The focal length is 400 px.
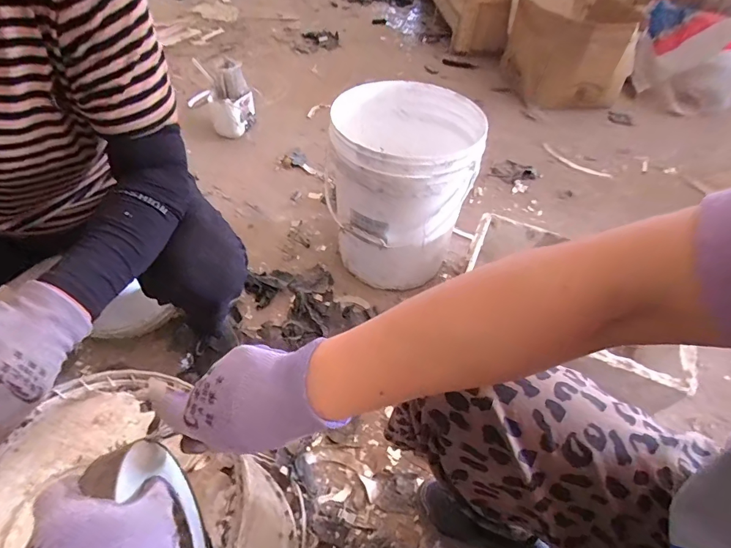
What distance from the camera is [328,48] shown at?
214.7 centimetres

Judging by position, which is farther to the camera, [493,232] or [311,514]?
[493,232]

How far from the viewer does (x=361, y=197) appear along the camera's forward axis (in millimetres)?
840

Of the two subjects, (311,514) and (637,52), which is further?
(637,52)

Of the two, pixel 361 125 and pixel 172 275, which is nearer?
pixel 172 275

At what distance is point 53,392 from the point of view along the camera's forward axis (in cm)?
42.3

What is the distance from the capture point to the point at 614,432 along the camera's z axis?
359 millimetres

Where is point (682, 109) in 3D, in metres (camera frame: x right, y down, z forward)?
(1.604, -0.833, 2.041)

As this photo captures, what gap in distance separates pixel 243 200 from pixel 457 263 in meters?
0.658

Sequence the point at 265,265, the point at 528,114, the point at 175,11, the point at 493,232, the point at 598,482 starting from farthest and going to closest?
1. the point at 175,11
2. the point at 528,114
3. the point at 265,265
4. the point at 493,232
5. the point at 598,482

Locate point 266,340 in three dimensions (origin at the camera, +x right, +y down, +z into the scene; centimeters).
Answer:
(-22.8, 15.4, 92.5)

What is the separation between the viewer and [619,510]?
0.350 meters

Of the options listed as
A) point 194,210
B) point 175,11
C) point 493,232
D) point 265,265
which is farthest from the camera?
point 175,11

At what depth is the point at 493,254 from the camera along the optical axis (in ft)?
3.261

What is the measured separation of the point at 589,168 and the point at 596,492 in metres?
1.467

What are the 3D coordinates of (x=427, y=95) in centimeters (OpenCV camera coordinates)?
(14.8, -42.4, 95.6)

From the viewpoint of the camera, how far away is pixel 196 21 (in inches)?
83.94

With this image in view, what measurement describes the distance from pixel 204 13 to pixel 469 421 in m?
2.787

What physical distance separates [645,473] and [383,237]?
0.637 m

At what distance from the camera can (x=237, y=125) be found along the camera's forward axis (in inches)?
53.95

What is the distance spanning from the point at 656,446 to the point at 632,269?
0.264m

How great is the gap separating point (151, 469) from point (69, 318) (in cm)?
16.3

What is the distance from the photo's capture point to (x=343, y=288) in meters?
1.018
